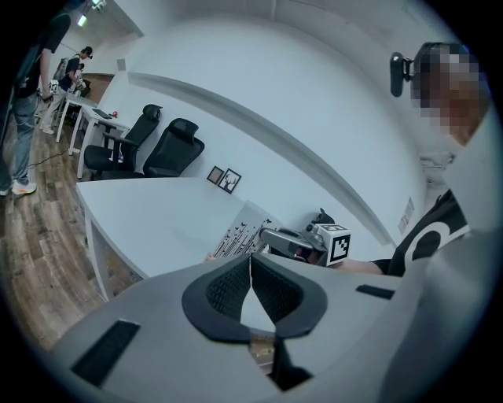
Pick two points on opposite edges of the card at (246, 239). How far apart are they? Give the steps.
Real size ≈ 7.5 cm
Edges: (228, 228), (259, 248)
Apparent size = √((259 - 228)² + (248 - 228)²) = 37 px
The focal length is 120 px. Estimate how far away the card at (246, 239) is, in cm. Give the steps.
Depth = focal length × real size / apparent size = 120 × 7.5 / 37 = 24.3 cm
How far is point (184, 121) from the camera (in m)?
0.888
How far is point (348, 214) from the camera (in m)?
1.112
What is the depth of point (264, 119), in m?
0.873
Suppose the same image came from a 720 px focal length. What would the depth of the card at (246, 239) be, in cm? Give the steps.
Depth = focal length × real size / apparent size = 720 × 7.5 / 37 = 145.9 cm
